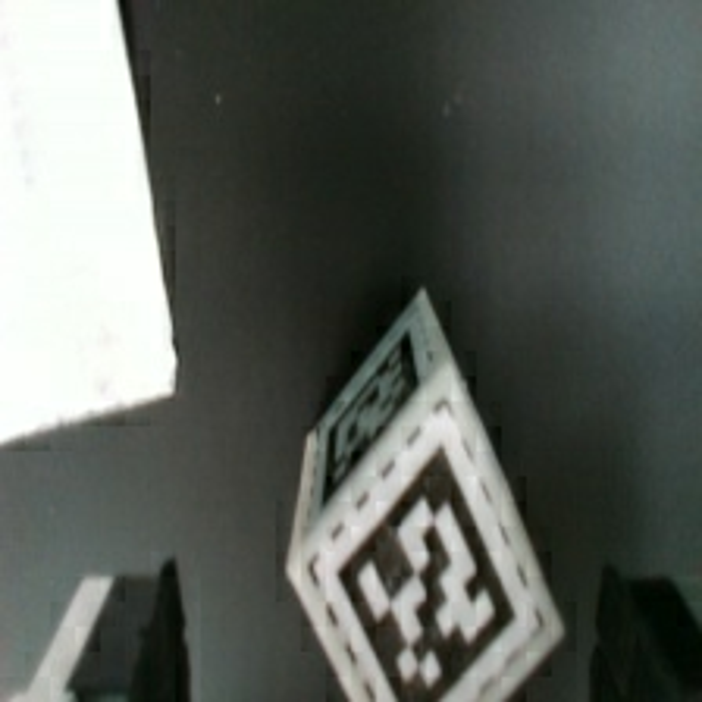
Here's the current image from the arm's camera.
**I'd like the distance from the camera to the spot at pixel (678, 499).
(a) 10.8 cm
(b) 3.3 cm
(c) 19.5 cm
(d) 6.0 cm**
a

**Please determine how far apart the spot at pixel (644, 512) and the spot at pixel (7, 199) are.
(a) 2.9 cm
(b) 1.3 cm
(c) 6.3 cm
(d) 13.6 cm**
d

**What's the depth of the spot at pixel (7, 199) in this frame?
(a) 15.4 cm
(b) 24.6 cm
(c) 39.2 cm
(d) 9.7 cm**
d

**How far does the camera sit from the spot at pixel (452, 57)?
(a) 5.4 cm
(b) 3.1 cm
(c) 9.4 cm
(d) 16.5 cm**
c

**Estimate the distance that separates the spot at pixel (606, 95) and the spot at pixel (92, 418).
(a) 6.8 cm
(b) 11.0 cm
(c) 17.6 cm**
b

**distance from camera to the spot at pixel (606, 95)?
(a) 14.7 cm
(b) 9.5 cm**
b

**How far is the spot at pixel (644, 512) from where the picture was taken?
(a) 6.5 cm
(b) 10.8 cm**
b

